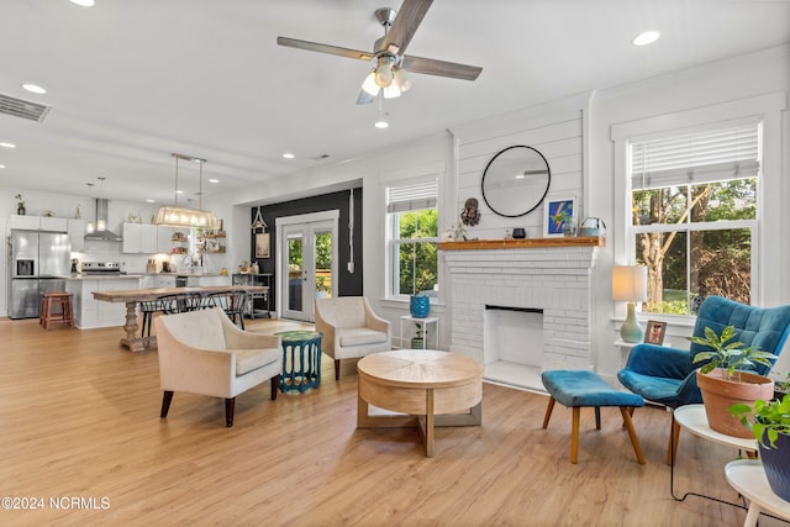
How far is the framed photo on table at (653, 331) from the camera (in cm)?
323.6
